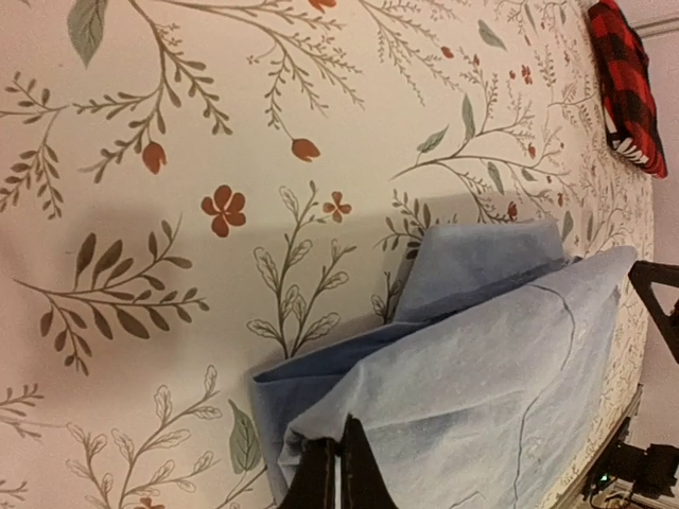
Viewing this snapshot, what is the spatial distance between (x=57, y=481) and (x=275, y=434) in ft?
0.301

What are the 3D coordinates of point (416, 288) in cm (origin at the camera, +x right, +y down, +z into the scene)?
(3.6, 1.8, 15.8)

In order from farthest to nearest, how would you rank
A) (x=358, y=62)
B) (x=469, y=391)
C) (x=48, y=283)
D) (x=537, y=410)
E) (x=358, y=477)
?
(x=537, y=410) > (x=358, y=62) > (x=469, y=391) > (x=48, y=283) > (x=358, y=477)

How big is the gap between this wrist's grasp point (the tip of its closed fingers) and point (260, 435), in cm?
5.2

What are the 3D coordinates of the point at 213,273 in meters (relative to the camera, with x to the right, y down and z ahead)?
(-0.043, 0.008, 0.121)

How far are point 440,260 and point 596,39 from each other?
1.321ft

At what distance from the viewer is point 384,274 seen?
0.158 meters

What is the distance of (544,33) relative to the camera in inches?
9.56

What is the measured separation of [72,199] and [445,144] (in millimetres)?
167

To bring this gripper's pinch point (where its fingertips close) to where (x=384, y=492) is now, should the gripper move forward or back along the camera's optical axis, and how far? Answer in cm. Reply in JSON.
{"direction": "back", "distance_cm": 3.5}

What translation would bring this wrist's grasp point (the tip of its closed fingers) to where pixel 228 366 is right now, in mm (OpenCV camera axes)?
(-40, -9, 31)

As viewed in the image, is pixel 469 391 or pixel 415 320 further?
pixel 415 320

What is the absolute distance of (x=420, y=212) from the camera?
6.61 inches

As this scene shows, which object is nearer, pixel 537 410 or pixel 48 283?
pixel 48 283

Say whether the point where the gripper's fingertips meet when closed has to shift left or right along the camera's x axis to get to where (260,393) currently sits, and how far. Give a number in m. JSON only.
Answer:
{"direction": "left", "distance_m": 0.029}

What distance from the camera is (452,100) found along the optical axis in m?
0.178

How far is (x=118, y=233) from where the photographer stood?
0.103m

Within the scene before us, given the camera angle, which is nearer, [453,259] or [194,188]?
[194,188]

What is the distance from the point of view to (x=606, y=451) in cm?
41.7

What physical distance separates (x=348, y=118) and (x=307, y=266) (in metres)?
0.064

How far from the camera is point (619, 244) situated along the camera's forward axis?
345mm

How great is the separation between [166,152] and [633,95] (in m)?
0.446

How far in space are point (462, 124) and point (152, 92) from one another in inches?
6.03

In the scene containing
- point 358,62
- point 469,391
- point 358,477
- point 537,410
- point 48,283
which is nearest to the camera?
point 358,477

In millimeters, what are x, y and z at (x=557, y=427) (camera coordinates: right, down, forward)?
(170, 137, 219)

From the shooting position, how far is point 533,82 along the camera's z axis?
0.226 metres

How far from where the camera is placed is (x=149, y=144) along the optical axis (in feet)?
0.350
